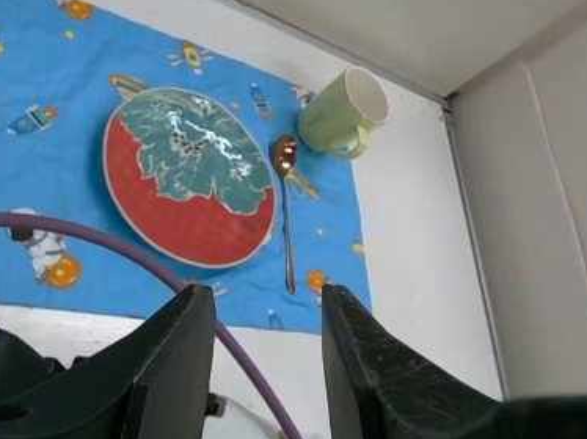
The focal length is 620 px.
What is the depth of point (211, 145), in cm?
71.6
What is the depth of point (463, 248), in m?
1.00
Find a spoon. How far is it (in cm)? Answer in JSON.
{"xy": [286, 148], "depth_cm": 78.9}
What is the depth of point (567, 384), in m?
0.92
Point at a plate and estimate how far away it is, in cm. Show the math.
Location: (187, 173)
Edges: (119, 108), (259, 248)
Size in pixels = √((259 - 119)² + (248 - 108)²) = 198 px
Real size ≈ 21.2 cm
Depth = focal length × real size / size in pixels = 620 × 21.2 / 198 = 66.4 cm
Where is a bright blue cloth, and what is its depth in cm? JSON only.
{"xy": [10, 97], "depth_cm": 58.6}
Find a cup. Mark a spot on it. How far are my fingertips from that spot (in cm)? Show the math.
Where the fingertips would meet: pixel (264, 295), depth ≈ 14.9 cm
Cup: pixel (349, 108), depth ≈ 75.9 cm
Forward = object depth - fingertip depth = 75.9 - 14.9 = 61.0 cm
Right of the fingertips ≈ 8.1 cm
Down from the fingertips ≈ -16.4 cm
Total distance = √(forward² + right² + down²) = √(61.0² + 8.1² + (-16.4)²) = 63.7 cm
